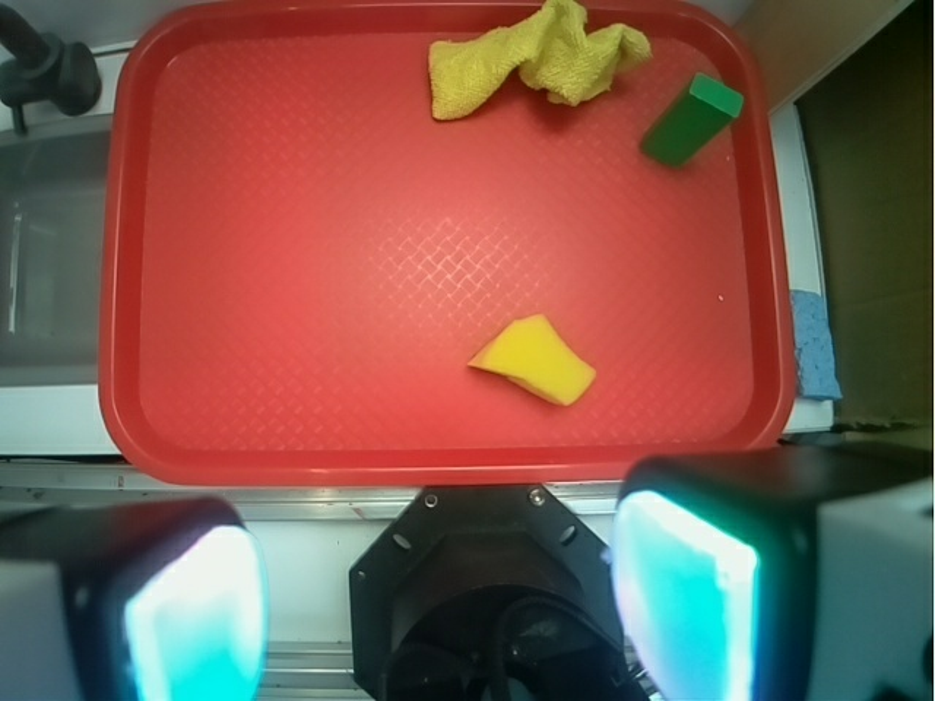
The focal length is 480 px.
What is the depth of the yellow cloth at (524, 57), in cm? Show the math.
Actual size ~ 12.9 cm
Edges: (429, 68), (650, 43)
Apparent size = sqrt((650 - 429)**2 + (68 - 43)**2) = 222 px
Distance from the camera = focal length * actual size / apparent size = 480 * 12.9 / 222 = 27.9 cm
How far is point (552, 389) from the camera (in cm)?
27.4
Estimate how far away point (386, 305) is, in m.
0.290
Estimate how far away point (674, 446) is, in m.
0.285
